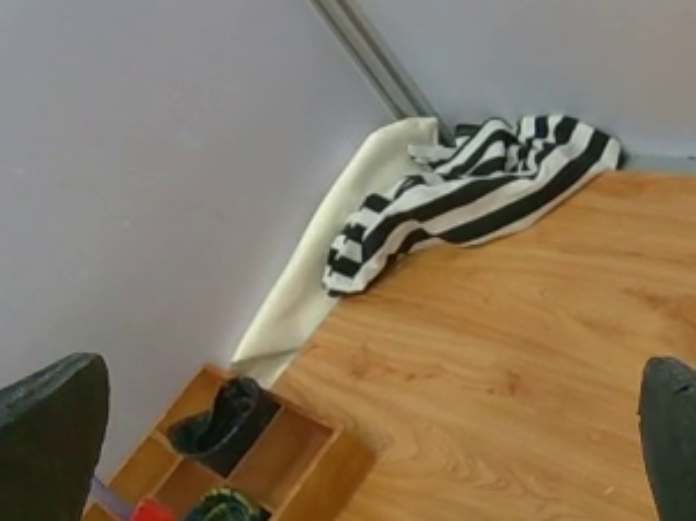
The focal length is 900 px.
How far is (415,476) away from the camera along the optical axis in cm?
72.7

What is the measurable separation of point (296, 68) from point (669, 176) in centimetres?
41.5

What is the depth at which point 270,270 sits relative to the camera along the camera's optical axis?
99.1cm

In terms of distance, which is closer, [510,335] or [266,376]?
[510,335]

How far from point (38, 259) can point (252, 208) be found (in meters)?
0.23

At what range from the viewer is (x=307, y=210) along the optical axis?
1.01m

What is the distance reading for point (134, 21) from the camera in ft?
2.85

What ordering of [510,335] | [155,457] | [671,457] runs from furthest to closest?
[155,457], [510,335], [671,457]

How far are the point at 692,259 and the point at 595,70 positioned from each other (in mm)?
207

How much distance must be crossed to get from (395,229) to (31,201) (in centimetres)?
34.6

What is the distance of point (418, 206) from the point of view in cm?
88.6

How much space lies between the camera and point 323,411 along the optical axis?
859mm

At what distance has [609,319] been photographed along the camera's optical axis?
2.337 ft

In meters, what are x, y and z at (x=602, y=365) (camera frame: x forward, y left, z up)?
(0.683, -0.198, -0.081)

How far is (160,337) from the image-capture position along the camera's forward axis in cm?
92.9

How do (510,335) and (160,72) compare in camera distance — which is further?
(160,72)

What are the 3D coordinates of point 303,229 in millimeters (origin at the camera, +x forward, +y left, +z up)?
(1007, 49, 35)

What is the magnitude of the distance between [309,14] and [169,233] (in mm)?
282

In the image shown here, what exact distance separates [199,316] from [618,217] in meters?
0.44

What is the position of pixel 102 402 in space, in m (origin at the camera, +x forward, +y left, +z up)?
(0.154, 0.041, -0.024)

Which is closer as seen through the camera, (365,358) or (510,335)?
(510,335)

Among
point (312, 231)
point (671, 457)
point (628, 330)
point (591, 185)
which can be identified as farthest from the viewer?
point (312, 231)

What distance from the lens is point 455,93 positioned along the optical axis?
99.1 centimetres
